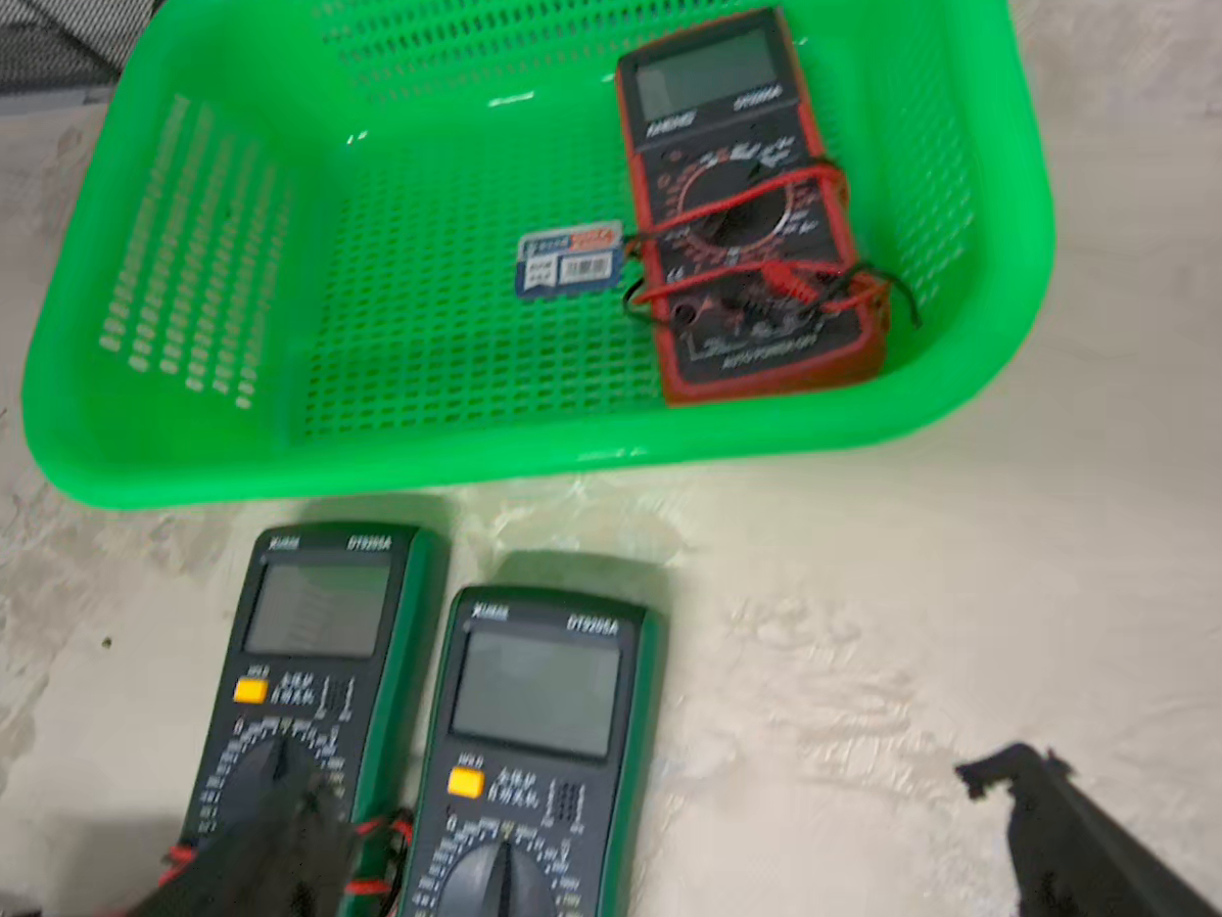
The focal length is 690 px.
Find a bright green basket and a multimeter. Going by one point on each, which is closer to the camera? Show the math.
Bright green basket: pixel (365, 111), depth ≈ 40.3 cm
Multimeter: pixel (549, 679), depth ≈ 26.1 cm
Depths: 26.1 < 40.3
Answer: multimeter
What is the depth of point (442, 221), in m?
0.38
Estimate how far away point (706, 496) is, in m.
0.30
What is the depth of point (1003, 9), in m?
0.23
